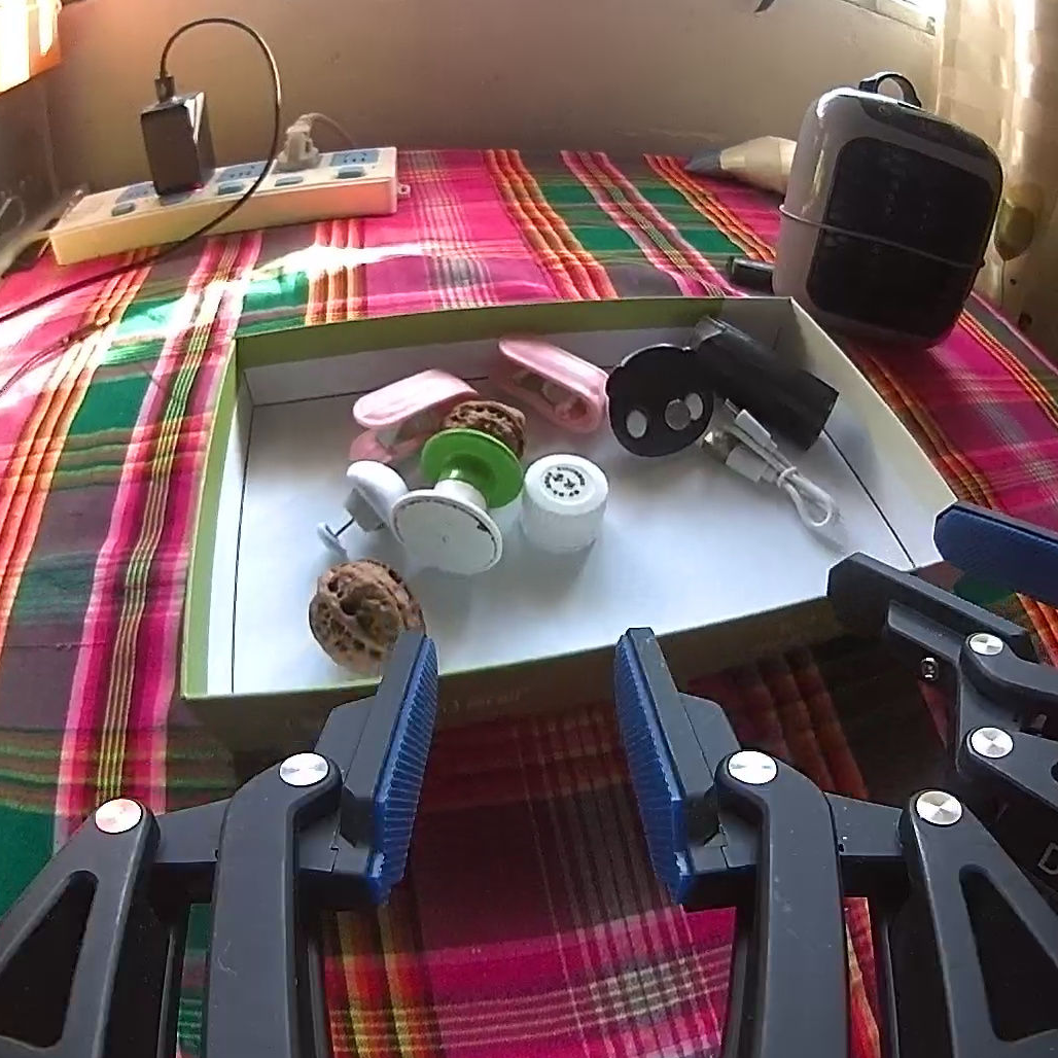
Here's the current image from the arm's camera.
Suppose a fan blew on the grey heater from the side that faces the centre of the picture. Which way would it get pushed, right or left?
right
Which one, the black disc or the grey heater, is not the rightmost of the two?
the black disc
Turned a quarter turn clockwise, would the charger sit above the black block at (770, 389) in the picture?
yes
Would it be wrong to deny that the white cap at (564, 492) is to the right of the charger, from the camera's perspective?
yes
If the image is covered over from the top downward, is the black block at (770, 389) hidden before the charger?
no
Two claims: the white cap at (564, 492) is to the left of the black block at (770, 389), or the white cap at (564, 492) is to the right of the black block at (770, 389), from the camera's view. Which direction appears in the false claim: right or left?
right
